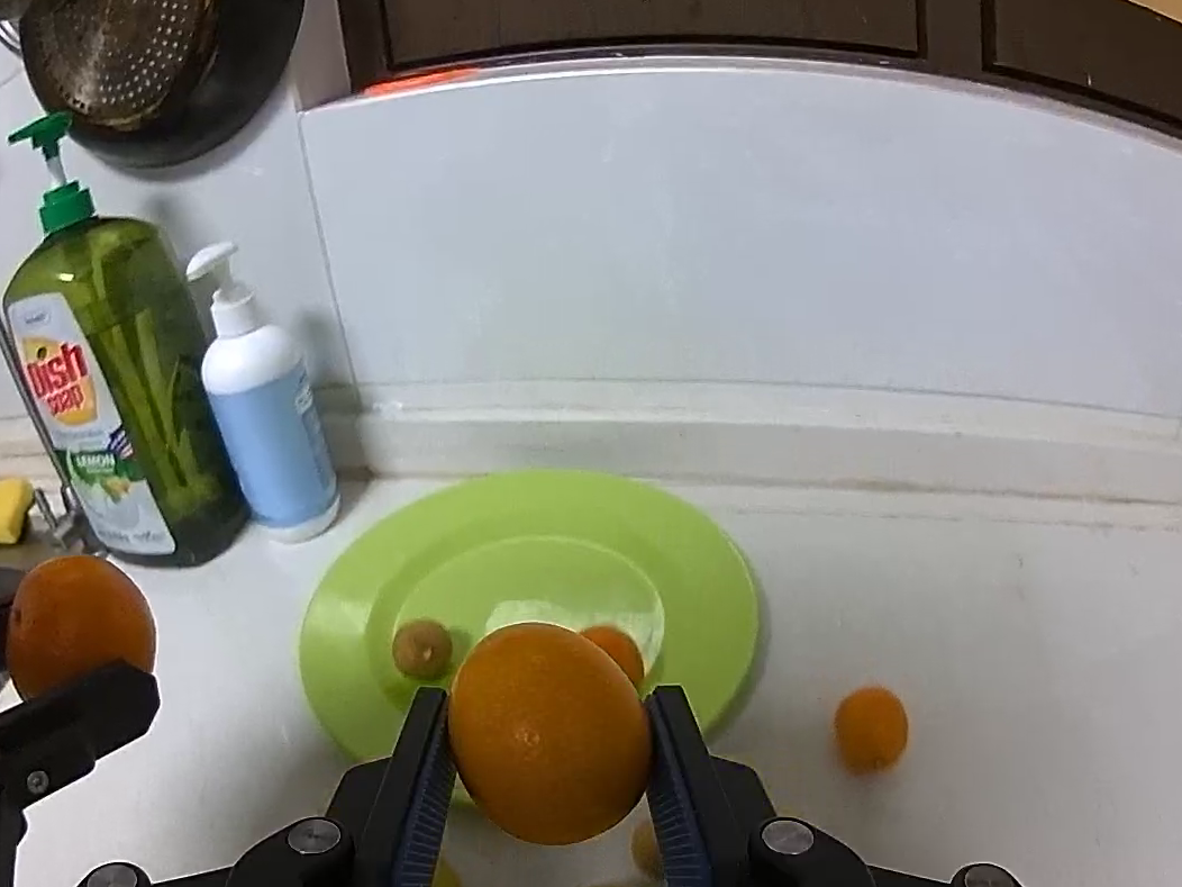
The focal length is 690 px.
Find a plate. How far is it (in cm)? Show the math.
Location: (708, 613)
Edges: (300, 624), (758, 592)
Span in the image = √((758 − 300)² + (624 − 592)²) = 459 px
Physical span ≈ 22.4 cm
Depth = focal length × physical span ÷ span in the image = 690 × 22.4 ÷ 459 = 33.7 cm
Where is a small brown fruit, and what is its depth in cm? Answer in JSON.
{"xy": [421, 646], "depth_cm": 30.0}
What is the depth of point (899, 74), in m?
0.291
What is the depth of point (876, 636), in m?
0.310
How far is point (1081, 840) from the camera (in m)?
0.200
